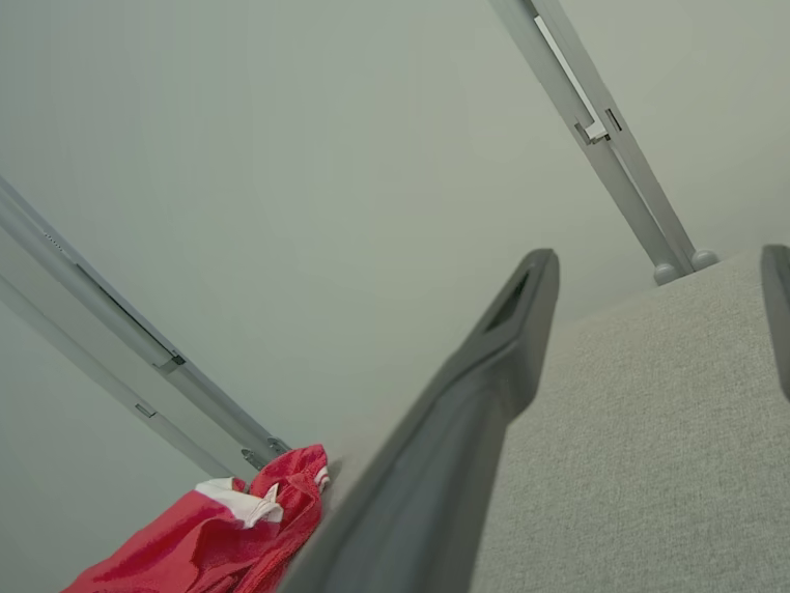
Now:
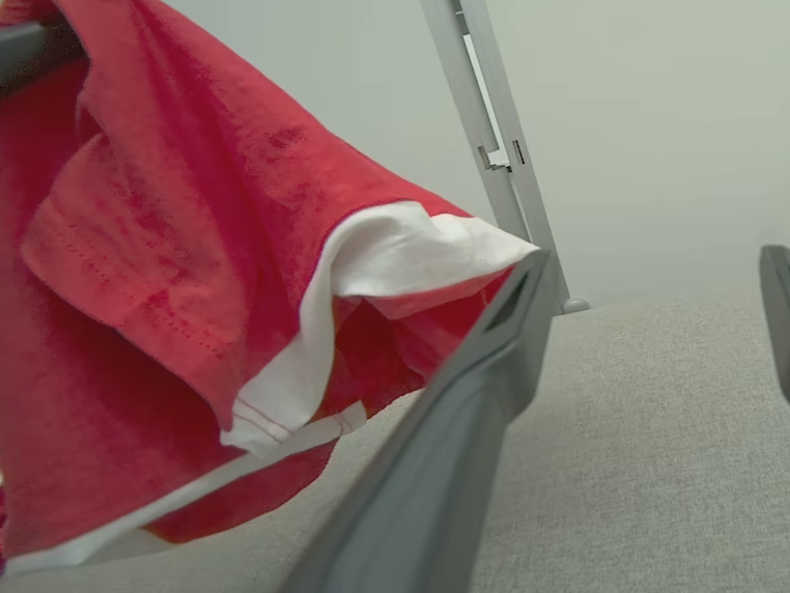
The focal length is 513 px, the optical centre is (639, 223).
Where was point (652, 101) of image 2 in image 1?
[737, 28]
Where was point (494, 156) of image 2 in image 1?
[591, 129]
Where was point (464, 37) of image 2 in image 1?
[535, 19]
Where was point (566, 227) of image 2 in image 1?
[679, 183]
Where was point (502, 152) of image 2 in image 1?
[598, 124]
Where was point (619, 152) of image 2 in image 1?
[714, 93]
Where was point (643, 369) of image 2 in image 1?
out of view
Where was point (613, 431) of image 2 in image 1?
[773, 386]
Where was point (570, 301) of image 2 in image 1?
[696, 255]
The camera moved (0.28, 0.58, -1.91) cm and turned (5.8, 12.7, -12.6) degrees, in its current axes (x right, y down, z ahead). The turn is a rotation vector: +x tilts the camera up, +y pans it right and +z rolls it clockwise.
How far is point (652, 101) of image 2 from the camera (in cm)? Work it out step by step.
Same point in image 1: (737, 28)
Lens distortion: small
Without the rotation = (737, 28) rotated by (-5.8, -12.7, 12.6) degrees = (654, 101)
Shift in x = 654 - 652 = 2 px, too small to triangulate
Estimated depth ~ 72.1 cm
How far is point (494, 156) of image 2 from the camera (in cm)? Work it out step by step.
Same point in image 1: (591, 129)
Lens distortion: small
Without the rotation = (591, 129) rotated by (-5.8, -12.7, 12.6) degrees = (491, 158)
Shift in x = 491 - 494 = -3 px, too small to triangulate
Estimated depth ~ 75.0 cm
